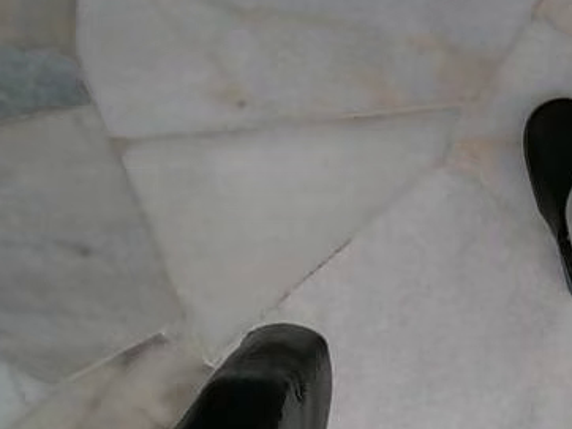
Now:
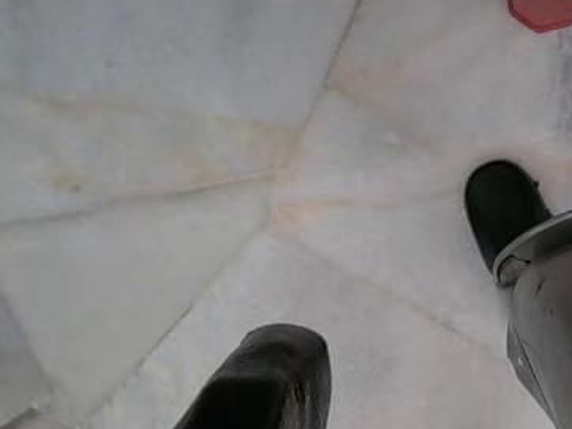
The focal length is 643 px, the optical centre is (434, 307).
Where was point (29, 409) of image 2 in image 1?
[156, 335]
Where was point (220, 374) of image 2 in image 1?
on the gripper
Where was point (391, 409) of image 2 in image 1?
[548, 367]
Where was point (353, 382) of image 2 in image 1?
[512, 336]
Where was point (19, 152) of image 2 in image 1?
[182, 56]
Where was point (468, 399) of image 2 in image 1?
out of view
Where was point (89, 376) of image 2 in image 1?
[228, 305]
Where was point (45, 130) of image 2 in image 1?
[214, 34]
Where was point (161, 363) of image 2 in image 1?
[309, 299]
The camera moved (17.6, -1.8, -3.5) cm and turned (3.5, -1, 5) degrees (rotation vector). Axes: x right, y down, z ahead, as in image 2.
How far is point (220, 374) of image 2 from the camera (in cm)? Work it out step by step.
Match in image 1: it moves with the camera, so can't triangulate
Estimated depth ≈ 7.8 cm
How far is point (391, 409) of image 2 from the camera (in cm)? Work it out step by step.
Match in image 1: (548, 367)
Lens distortion: small
Corrected for the turn = (548, 367) rotated by (-3.5, 1, -5) degrees = (567, 396)
Shift in x = 567 − 391 = 176 px
Pixels from centre = 567 − 434 = 133 px
Depth = (focal length × move right − pixels from centre × move ahead) ÷ shift = (643 × 17.6 − 133 × (-3.5)) ÷ 176 = (11316.8 − (-465.5)) ÷ 176 = 11782.3 ÷ 176 = 66.9 cm
